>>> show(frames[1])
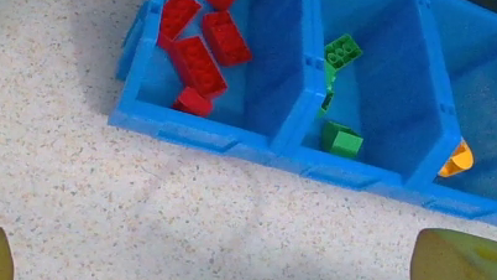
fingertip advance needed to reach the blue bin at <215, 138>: 28.6 cm
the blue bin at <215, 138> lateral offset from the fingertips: 0.5 cm right
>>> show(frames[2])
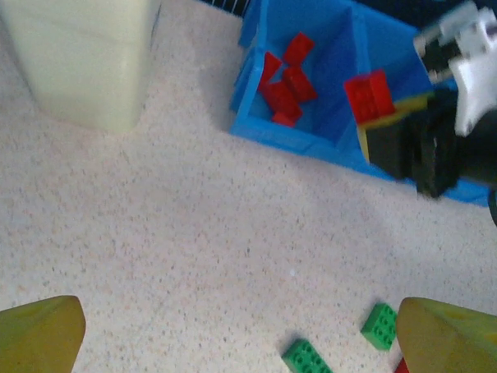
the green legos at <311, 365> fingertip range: 30.8 cm
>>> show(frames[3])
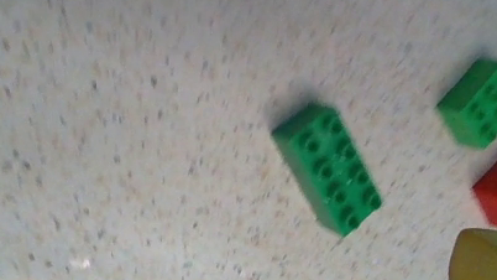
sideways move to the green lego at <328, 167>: 5.9 cm right
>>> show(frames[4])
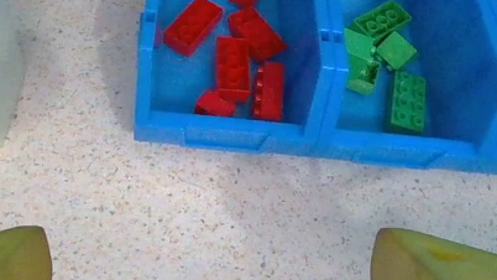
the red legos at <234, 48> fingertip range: 39.5 cm
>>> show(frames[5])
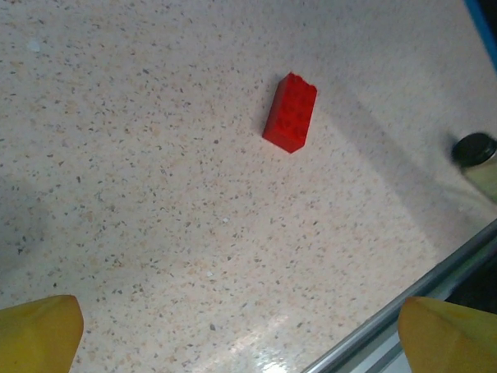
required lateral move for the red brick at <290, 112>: right
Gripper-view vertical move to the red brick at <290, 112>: up
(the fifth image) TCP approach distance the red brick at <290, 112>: 20.6 cm
